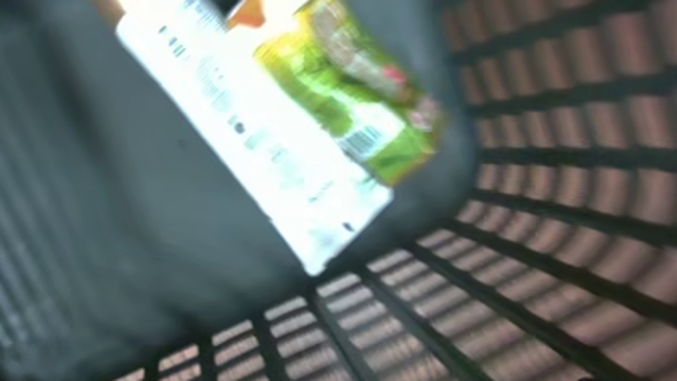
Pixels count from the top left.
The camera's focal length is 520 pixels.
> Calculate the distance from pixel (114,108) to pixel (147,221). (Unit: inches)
2.8 inches.
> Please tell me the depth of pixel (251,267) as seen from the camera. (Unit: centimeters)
33.4 centimeters.
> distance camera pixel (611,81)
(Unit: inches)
9.6 inches.
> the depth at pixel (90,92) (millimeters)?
303 millimeters.
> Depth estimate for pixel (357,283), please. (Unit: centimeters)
31.4 centimeters.
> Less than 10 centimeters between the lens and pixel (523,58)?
No.
